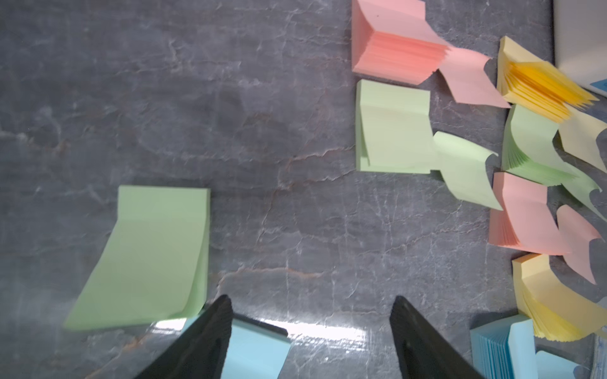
- Tell the distance of the fingers tips to the green page at (146, 285). Reply in plain English.
- Roughly 3.4 inches.
- Tell the distance of the fingers tips to the pink page at (462, 66). Reply in plain English.
- Roughly 10.9 inches.
